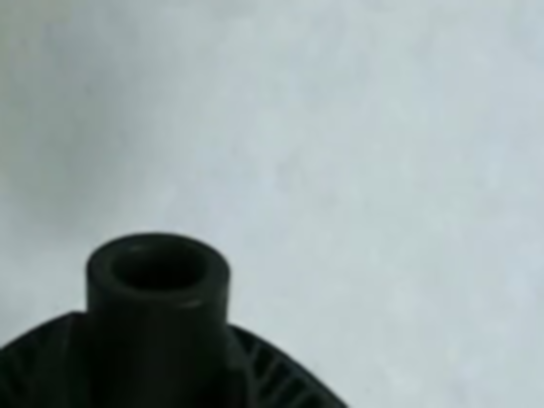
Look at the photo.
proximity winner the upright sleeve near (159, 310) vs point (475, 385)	the upright sleeve near (159, 310)
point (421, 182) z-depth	7 inches
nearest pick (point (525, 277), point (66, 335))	point (66, 335)
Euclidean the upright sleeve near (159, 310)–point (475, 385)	4 inches
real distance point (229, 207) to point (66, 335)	2 inches
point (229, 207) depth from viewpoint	6 inches
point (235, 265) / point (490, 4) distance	3 inches
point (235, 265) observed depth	6 inches
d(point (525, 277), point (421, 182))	1 inch
